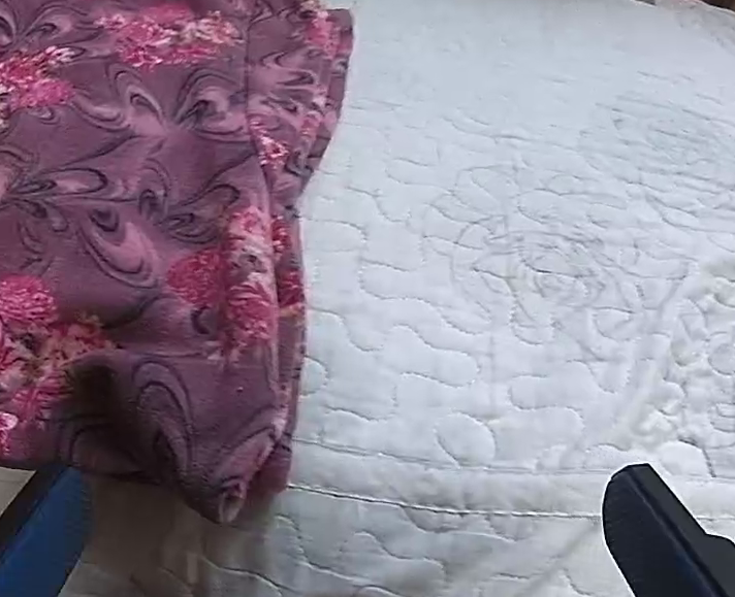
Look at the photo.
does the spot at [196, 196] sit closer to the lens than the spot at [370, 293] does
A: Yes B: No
A

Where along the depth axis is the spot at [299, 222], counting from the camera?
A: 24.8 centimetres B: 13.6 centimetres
A

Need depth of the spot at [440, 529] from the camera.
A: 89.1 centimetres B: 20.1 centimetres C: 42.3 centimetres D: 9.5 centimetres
B

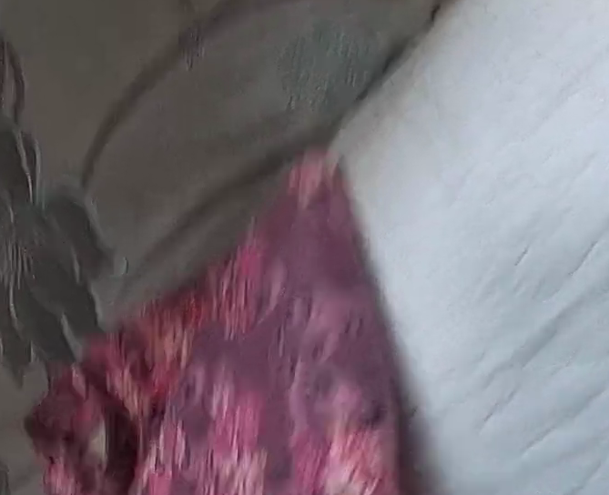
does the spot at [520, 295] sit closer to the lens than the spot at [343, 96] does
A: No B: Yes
B

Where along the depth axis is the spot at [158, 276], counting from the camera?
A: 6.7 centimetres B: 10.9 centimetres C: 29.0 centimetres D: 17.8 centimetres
C

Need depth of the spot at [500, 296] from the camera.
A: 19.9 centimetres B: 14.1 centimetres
B

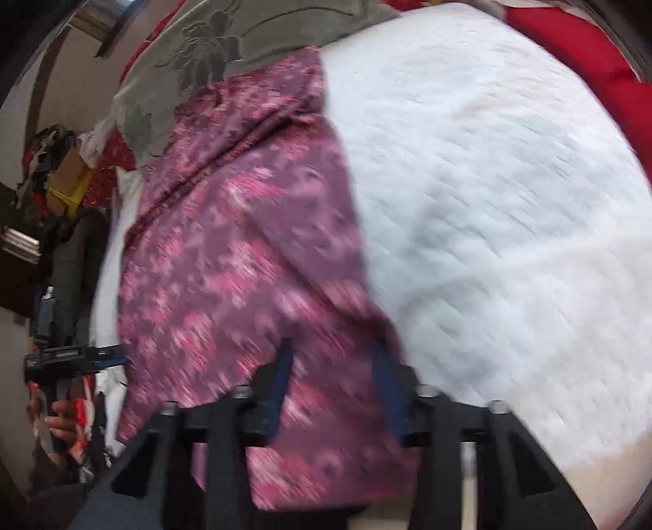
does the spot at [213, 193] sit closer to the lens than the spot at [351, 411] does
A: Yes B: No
B

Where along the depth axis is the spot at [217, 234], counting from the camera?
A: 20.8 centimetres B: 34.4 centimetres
A

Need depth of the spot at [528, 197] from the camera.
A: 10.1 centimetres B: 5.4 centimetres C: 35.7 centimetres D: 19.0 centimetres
A

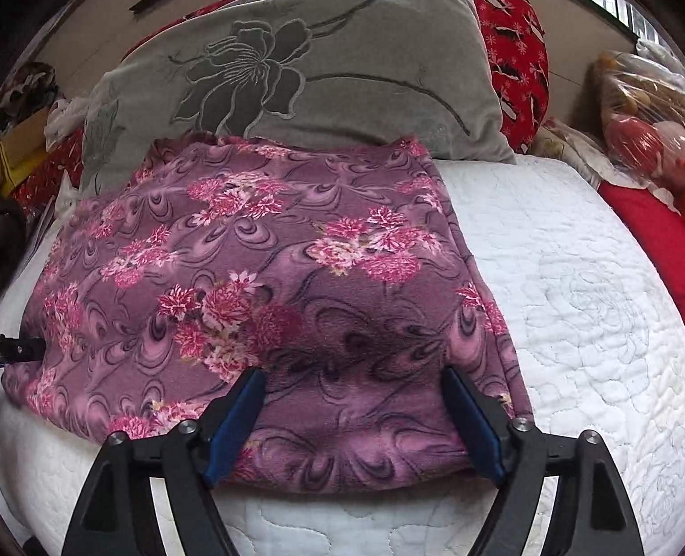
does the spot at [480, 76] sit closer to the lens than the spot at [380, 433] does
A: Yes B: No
B

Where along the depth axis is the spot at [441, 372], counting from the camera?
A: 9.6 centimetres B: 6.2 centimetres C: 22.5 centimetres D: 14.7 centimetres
A

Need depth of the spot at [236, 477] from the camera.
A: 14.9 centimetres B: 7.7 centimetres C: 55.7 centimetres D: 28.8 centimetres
B

